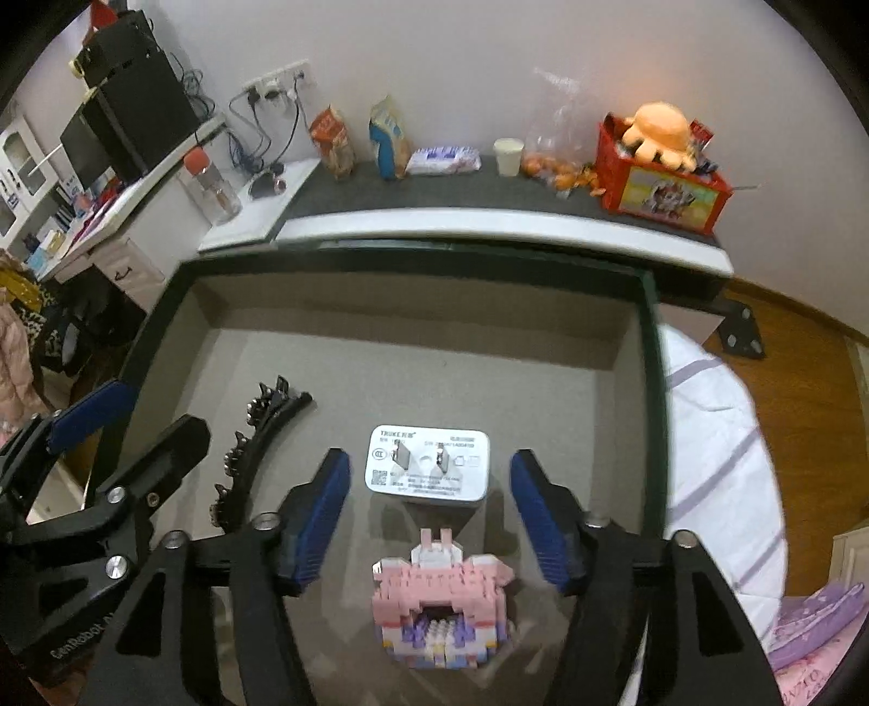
estimated width of the white plug-in charger at pixel (421, 464): 1.0 inches
the white plug-in charger at pixel (421, 464) depth value: 4.1 inches
the white plug-in charger at pixel (421, 464) longest visible dimension: 1.6 inches
